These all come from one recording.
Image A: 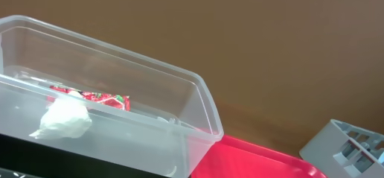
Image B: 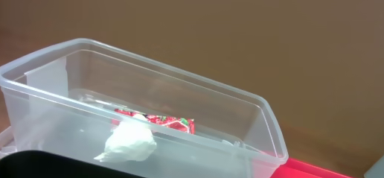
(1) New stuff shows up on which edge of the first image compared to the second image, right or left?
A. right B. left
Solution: A
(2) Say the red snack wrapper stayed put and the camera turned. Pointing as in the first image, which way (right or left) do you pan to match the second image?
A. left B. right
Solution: A
